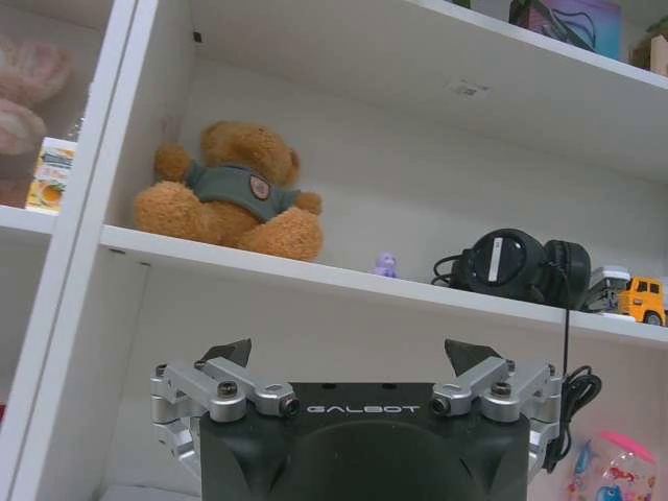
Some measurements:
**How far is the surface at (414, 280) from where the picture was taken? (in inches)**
27.5

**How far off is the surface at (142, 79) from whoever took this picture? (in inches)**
16.0

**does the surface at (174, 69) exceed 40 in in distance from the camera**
No

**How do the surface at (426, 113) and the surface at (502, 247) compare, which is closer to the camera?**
surface at (502, 247)

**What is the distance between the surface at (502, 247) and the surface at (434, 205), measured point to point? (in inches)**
8.5

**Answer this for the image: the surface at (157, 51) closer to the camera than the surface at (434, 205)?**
Yes

